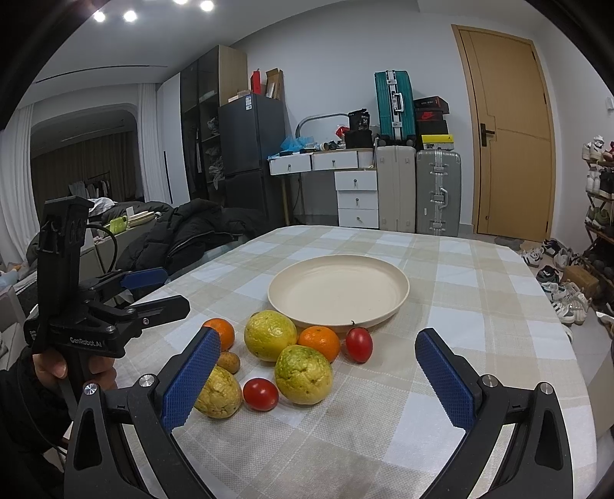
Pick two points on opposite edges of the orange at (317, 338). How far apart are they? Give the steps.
True size ~ 4.4 cm
Endpoints: (303, 330), (339, 351)
Size in the image = sqrt((339 - 303)**2 + (351 - 330)**2) = 42 px
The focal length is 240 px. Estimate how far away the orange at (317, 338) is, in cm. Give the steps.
Distance from the camera = focal length * true size / size in the image = 240 * 4.4 / 42 = 25.1 cm
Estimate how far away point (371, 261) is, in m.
0.43
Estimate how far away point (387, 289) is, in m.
0.37
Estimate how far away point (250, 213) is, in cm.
118.0
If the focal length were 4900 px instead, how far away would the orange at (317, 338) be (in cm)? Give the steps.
Distance from the camera = focal length * true size / size in the image = 4900 * 4.4 / 42 = 513.3 cm
